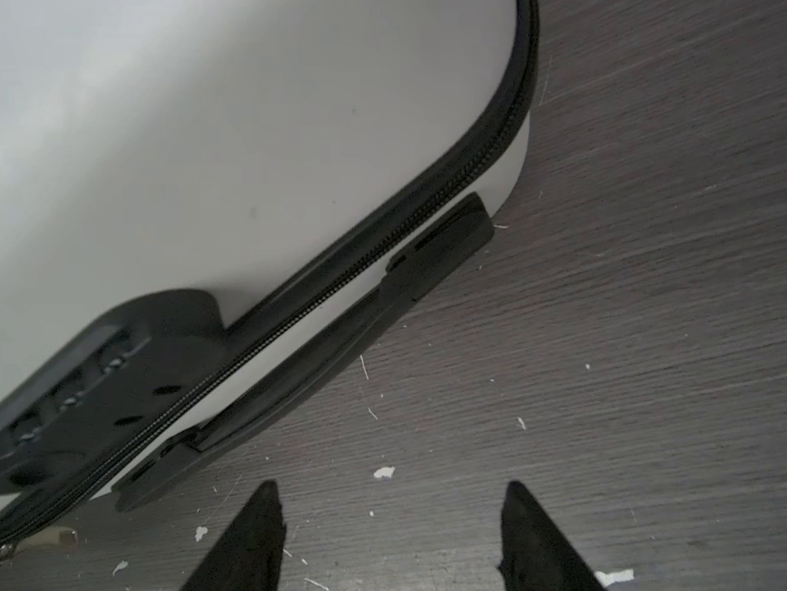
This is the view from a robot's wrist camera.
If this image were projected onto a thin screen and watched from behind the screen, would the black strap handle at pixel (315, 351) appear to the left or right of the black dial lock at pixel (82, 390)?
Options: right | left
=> left
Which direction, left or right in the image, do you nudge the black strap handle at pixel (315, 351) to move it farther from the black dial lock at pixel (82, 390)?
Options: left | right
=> right
